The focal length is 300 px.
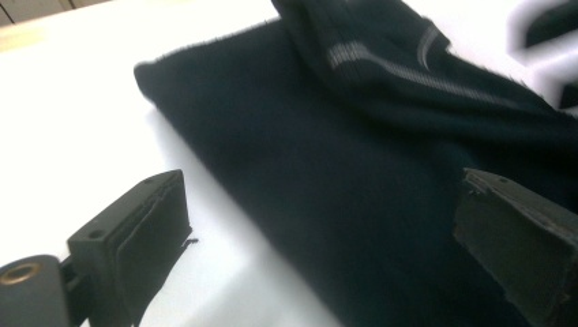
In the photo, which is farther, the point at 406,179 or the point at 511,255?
the point at 406,179

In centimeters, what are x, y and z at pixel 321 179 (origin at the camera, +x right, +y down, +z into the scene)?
(1.6, 0.8, 15.1)

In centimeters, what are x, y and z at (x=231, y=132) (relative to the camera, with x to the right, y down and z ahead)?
(-3.3, -1.7, 16.6)

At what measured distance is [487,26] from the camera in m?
0.31

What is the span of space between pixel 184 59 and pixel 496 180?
0.597 ft

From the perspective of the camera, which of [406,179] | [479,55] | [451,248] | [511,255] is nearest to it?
[511,255]

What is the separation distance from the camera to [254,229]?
157 millimetres

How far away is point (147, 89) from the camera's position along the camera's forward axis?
0.18 meters

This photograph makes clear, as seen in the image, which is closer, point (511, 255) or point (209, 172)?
point (511, 255)

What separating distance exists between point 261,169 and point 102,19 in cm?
30.0

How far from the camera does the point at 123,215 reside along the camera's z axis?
0.230 ft

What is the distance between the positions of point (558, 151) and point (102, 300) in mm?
221

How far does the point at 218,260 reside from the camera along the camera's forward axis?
5.75 inches

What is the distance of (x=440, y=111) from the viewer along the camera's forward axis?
17.9cm

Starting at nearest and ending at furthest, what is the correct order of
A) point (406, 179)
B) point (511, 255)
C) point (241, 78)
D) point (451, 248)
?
1. point (511, 255)
2. point (451, 248)
3. point (406, 179)
4. point (241, 78)

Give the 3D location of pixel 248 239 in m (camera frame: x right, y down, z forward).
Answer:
(-0.021, 0.039, 0.154)

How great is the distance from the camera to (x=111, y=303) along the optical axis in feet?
0.20

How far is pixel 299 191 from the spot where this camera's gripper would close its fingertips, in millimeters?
33

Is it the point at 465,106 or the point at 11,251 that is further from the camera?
the point at 465,106

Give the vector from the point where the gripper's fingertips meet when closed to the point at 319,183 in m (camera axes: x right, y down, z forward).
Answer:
(0.005, 0.002, 0.035)

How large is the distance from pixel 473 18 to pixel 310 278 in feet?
1.16

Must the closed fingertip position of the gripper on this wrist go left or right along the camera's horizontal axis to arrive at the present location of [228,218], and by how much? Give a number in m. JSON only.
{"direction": "left", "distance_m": 0.043}

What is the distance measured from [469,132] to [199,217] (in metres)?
0.16

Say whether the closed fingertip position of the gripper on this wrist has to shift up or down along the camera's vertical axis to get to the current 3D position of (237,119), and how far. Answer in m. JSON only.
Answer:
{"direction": "up", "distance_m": 0.033}

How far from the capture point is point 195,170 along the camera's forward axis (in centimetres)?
17.9

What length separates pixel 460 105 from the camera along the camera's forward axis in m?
0.18

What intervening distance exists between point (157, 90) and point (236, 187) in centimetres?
8.1
